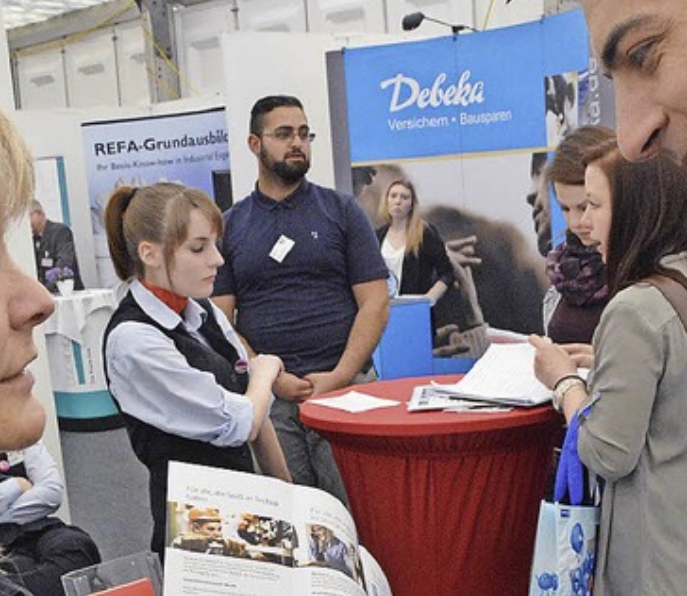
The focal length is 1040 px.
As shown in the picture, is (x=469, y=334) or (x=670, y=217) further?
(x=469, y=334)

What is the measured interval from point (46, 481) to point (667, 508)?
64.7 inches

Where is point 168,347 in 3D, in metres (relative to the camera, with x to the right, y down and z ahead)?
(-0.45, 0.13, 2.68)

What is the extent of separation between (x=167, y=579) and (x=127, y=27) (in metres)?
9.82

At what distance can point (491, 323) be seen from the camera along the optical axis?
17.2ft

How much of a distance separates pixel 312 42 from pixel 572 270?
3.12 metres

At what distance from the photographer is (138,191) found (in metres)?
3.03

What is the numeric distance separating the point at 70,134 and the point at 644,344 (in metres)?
7.10

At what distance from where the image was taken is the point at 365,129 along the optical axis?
5470mm

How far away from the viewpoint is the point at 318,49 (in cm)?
561

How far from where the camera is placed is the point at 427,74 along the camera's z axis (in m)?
5.18

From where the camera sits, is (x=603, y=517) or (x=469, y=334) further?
(x=469, y=334)

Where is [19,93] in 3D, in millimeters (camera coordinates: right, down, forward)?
(-3540, -2229, 11782)

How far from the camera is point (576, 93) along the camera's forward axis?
4617 millimetres

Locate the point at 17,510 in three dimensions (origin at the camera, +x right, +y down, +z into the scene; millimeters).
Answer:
(-831, 544, 2661)

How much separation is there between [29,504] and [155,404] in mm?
416

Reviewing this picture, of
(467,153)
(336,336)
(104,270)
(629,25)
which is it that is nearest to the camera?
(629,25)

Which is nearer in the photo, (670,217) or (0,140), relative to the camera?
(0,140)

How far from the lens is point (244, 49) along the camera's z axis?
5.50m

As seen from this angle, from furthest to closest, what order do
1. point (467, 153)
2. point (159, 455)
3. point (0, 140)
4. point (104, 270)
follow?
point (104, 270), point (467, 153), point (159, 455), point (0, 140)

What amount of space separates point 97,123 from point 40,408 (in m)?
7.45

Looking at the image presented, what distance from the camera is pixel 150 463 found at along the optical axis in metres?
2.82

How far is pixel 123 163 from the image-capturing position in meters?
7.99
